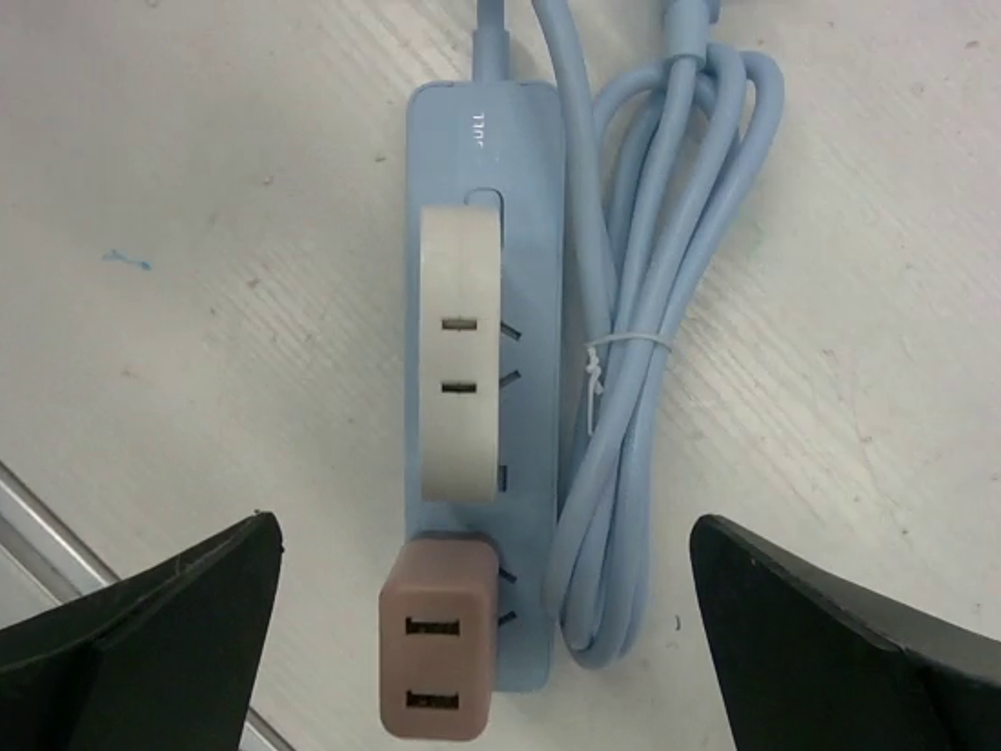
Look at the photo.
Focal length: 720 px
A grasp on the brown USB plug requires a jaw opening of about 1.0 inches.
